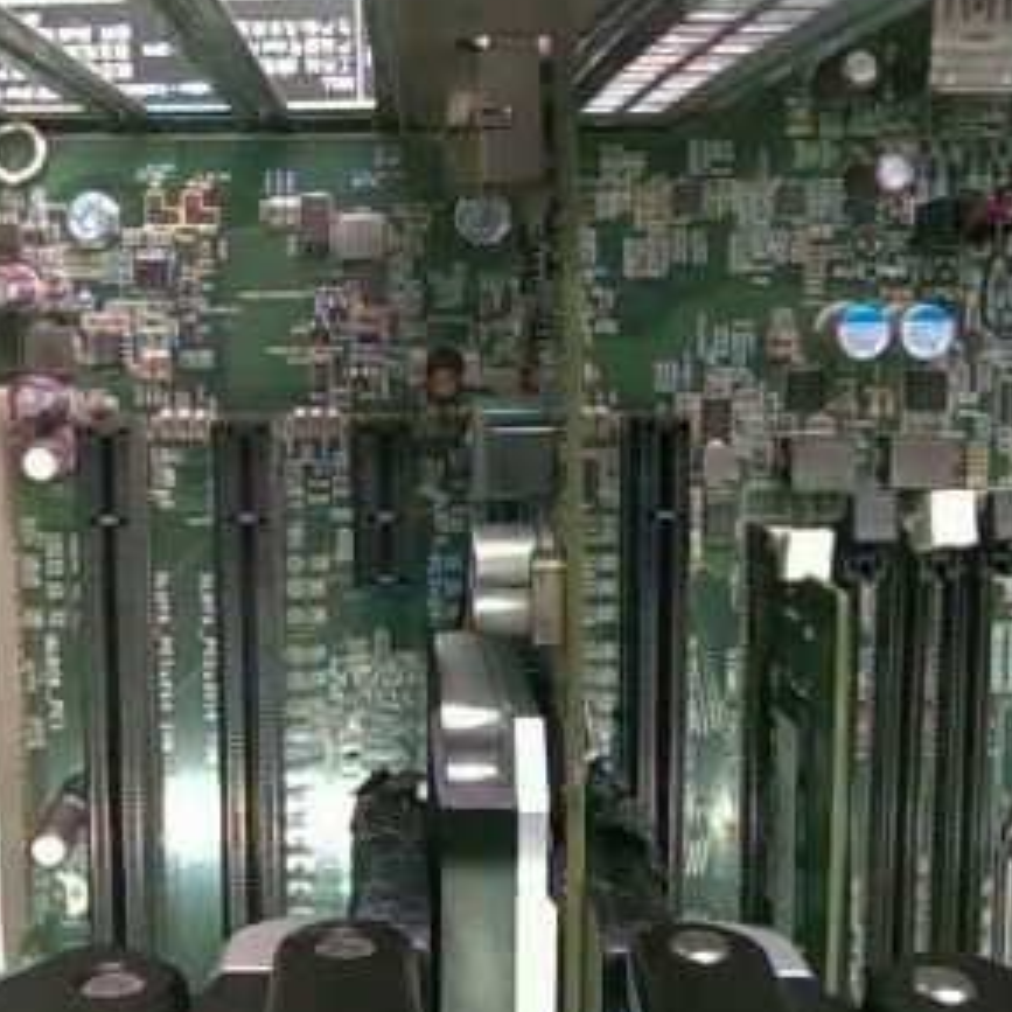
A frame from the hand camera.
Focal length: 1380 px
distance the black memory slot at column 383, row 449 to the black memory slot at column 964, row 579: 8.9 cm
